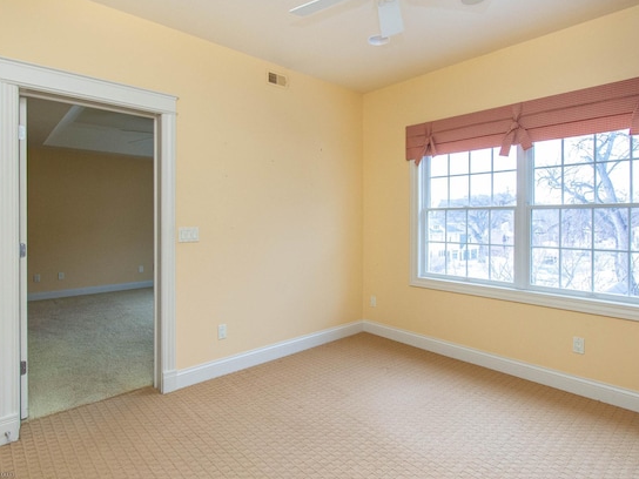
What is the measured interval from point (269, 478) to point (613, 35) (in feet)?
11.9

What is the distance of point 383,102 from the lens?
434cm

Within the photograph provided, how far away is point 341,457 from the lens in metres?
2.21

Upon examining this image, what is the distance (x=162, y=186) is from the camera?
300cm

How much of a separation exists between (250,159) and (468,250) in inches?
87.2

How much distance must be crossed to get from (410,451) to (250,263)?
6.60ft

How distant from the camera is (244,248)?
3.52 meters

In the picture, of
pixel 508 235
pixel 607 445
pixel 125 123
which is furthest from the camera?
pixel 125 123

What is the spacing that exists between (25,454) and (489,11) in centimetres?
400

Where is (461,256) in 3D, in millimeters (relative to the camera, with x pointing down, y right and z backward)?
(166, 1377, -3814)

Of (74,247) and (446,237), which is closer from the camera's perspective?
(446,237)

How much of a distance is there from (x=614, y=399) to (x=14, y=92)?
4441 mm

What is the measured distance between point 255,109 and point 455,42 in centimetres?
177

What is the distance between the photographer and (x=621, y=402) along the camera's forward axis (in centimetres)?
275

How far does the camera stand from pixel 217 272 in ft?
10.9

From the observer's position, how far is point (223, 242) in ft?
11.0

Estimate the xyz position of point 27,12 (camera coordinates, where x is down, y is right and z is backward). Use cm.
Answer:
(-138, -177, -240)

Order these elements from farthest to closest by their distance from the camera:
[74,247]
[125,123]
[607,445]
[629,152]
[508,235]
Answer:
1. [74,247]
2. [125,123]
3. [508,235]
4. [629,152]
5. [607,445]

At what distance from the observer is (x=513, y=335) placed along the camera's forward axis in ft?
11.0

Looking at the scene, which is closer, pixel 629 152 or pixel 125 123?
pixel 629 152

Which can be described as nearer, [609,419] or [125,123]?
[609,419]

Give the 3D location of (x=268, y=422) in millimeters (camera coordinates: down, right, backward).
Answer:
(1205, -338, -2588)

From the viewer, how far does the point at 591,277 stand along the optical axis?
2991mm
